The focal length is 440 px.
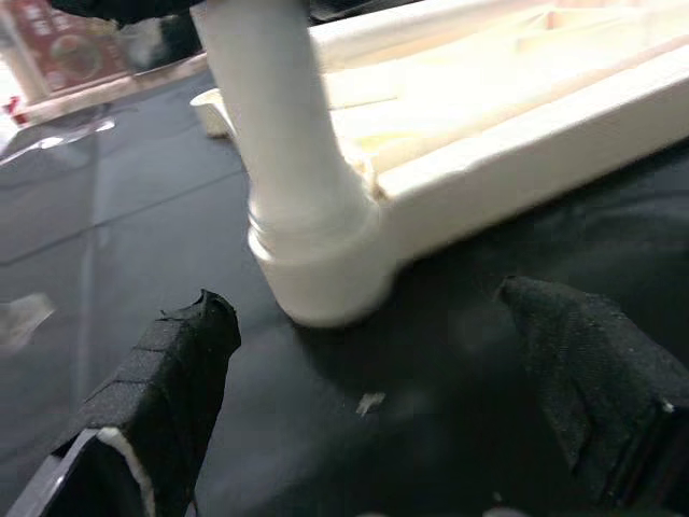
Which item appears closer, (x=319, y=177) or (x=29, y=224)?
(x=319, y=177)

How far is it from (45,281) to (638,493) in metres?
0.314

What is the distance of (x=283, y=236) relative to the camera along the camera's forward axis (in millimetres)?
160

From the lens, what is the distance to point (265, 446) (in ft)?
0.477

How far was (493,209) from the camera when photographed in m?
0.203

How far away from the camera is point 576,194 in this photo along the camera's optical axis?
0.223 metres

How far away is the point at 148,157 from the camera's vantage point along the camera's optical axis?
437mm

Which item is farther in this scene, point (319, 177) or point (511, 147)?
point (511, 147)

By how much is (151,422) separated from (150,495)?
11 millimetres

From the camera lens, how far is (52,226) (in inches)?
13.71

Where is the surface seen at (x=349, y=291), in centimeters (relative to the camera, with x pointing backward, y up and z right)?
(-17.4, -1.3, 0.0)

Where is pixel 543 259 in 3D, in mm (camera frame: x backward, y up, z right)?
(-193, 0, 86)

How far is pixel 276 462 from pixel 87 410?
0.299 ft

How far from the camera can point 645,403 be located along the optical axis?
0.060 meters

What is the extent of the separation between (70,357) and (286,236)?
133 millimetres

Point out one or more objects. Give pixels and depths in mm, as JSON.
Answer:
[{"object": "socket", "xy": [317, 269], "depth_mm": 165}]

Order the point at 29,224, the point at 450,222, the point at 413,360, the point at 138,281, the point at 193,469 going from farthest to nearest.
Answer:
the point at 29,224 → the point at 138,281 → the point at 450,222 → the point at 413,360 → the point at 193,469

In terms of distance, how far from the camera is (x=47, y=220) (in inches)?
14.21
